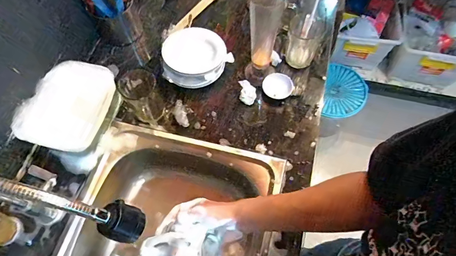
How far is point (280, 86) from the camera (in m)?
0.729
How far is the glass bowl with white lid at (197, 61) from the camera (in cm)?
75.3
